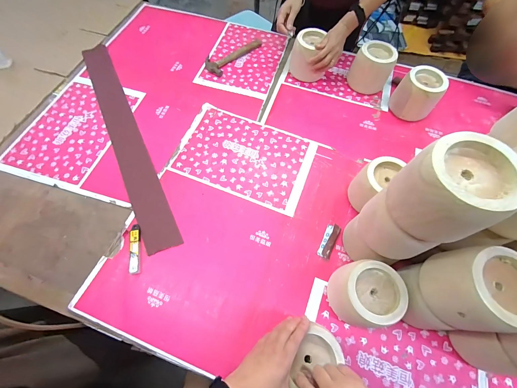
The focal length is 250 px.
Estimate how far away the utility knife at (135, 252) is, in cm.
63.8
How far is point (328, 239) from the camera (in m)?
0.65
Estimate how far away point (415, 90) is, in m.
0.79
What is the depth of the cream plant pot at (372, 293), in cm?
55.6
